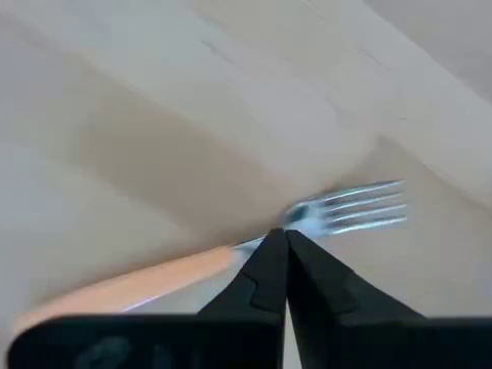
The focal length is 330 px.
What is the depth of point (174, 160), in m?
0.16
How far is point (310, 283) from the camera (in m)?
0.07
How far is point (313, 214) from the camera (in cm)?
17.7
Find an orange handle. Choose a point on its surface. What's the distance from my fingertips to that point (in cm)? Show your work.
Where the fingertips would meet: pixel (291, 241), depth: about 10.9 cm
Orange handle: pixel (121, 292), depth: about 17.2 cm
Forward = object depth - fingertip depth = 17.2 - 10.9 = 6.3 cm
Right of the fingertips: about -8.2 cm
Down from the fingertips: about 3.7 cm
Distance = sqrt(forward^2 + right^2 + down^2) = sqrt(6.3^2 + (-8.2)^2 + 3.7^2) = 11.0 cm
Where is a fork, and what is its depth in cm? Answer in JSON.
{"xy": [358, 208], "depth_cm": 17.9}
